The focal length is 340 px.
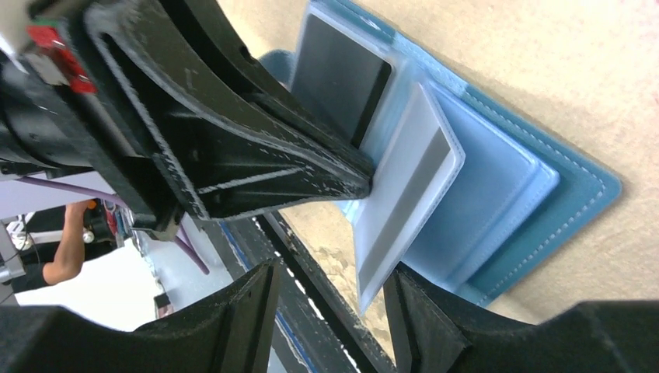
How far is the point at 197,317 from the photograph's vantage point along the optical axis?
0.250 feet

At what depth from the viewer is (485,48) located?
0.121 meters

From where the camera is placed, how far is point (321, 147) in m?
0.148

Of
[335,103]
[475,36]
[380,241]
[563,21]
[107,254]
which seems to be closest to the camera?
[563,21]

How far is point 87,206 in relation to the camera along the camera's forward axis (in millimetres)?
1483

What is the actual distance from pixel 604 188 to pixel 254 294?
0.111 m

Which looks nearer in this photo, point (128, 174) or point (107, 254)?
point (128, 174)

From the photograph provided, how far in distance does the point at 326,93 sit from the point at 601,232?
0.129 metres

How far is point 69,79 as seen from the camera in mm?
96

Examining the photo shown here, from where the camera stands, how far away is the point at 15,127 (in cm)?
12.6

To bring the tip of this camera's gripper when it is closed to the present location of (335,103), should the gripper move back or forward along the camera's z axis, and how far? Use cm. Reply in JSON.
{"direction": "forward", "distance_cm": 2.5}

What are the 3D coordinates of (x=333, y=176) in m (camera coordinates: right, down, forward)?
(-0.001, -0.007, 0.157)

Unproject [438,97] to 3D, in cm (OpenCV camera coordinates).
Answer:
(4.0, -3.6, 13.0)

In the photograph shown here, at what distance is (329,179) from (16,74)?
122 mm

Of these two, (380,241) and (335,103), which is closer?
(380,241)

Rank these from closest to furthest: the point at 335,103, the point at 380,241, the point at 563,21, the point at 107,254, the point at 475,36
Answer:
the point at 563,21
the point at 475,36
the point at 380,241
the point at 335,103
the point at 107,254

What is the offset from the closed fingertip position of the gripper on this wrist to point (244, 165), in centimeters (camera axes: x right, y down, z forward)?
(-3.9, -4.7, 0.5)

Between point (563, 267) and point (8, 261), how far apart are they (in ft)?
4.433

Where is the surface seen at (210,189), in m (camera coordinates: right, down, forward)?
(-0.057, 0.000, 0.153)

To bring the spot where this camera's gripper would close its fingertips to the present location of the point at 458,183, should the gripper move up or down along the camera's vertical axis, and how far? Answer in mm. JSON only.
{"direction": "up", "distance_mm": 39}

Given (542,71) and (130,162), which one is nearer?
(542,71)

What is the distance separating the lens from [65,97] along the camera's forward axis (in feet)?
0.329

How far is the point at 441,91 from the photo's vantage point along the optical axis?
12.9 centimetres

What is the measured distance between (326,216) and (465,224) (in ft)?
0.345

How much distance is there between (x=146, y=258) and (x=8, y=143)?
0.778m

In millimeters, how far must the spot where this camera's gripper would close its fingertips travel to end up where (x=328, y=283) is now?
102

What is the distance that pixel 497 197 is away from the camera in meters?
0.122
